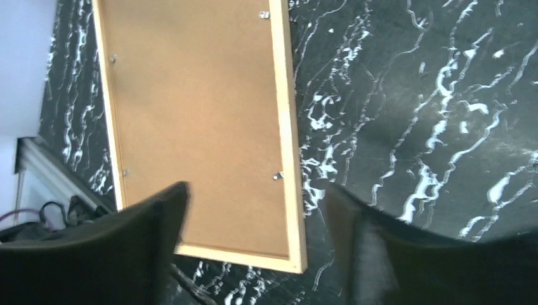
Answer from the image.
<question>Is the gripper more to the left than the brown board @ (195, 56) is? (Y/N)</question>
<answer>N.</answer>
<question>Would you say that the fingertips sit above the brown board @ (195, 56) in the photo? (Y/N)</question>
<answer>N.</answer>
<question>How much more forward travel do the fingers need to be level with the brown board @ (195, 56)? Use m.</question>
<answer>0.276 metres.</answer>
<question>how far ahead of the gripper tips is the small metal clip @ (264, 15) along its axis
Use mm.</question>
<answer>263 millimetres.</answer>
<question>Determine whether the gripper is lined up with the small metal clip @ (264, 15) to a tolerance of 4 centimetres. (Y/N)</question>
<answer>Y.</answer>
